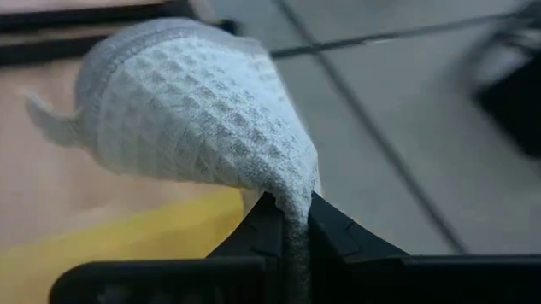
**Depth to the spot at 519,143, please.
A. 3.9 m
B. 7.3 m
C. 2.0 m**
C.

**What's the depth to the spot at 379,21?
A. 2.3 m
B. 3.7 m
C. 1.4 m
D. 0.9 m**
A.

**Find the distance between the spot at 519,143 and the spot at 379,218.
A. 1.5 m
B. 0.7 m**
A.

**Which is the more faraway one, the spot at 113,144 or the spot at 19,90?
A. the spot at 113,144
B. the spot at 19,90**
B.

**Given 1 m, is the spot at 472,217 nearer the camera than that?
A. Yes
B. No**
B.

